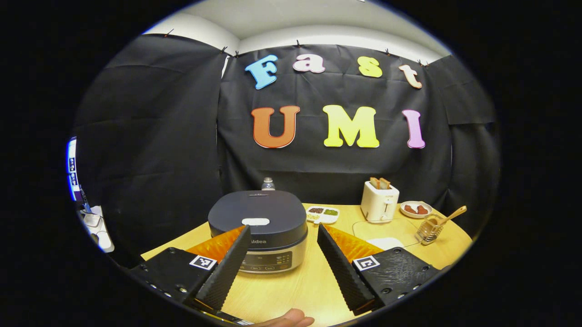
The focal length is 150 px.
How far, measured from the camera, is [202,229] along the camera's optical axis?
16.43 inches

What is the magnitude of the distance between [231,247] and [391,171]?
2.826 ft

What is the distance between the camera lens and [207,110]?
2.598ft

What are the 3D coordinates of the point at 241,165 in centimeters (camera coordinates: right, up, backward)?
(-31.5, -1.1, -89.2)

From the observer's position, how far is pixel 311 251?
0.357m

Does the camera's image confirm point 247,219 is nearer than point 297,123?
Yes

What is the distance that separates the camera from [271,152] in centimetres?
85.4

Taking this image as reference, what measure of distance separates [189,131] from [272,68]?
2.487 feet

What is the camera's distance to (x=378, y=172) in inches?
27.76

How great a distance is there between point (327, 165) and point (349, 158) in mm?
137

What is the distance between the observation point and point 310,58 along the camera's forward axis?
2.562ft

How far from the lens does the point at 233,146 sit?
885 millimetres

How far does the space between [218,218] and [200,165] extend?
0.697 m

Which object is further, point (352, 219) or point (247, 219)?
point (352, 219)

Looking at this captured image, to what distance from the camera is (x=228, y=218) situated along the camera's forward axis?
24.2cm

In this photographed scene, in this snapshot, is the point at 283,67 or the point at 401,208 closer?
the point at 401,208

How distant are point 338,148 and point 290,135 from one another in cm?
29.0

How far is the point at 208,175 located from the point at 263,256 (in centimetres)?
78.9

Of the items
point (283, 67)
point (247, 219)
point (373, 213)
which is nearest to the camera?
point (247, 219)

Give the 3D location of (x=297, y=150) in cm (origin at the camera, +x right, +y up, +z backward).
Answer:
(3.9, 9.4, -82.9)

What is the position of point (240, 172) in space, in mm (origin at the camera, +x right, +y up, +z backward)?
(-330, -59, -916)

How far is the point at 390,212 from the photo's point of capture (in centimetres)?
44.3

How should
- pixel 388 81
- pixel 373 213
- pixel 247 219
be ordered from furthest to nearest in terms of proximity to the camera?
pixel 388 81
pixel 373 213
pixel 247 219
